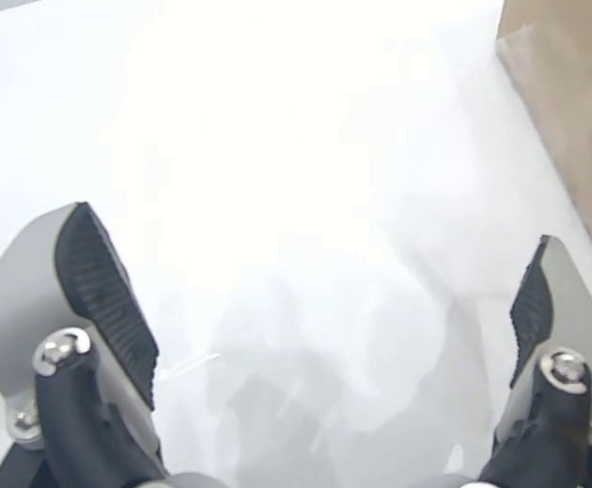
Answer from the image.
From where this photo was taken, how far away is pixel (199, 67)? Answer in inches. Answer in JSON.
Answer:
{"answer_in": 9.8}
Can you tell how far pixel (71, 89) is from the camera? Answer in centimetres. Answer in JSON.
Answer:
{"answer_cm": 25.8}
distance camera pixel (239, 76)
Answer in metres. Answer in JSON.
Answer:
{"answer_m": 0.240}
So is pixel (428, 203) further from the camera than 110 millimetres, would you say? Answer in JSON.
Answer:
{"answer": true}
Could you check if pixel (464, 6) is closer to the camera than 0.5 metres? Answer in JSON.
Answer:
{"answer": true}
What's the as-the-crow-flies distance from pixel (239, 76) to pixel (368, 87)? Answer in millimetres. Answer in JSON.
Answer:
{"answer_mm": 71}
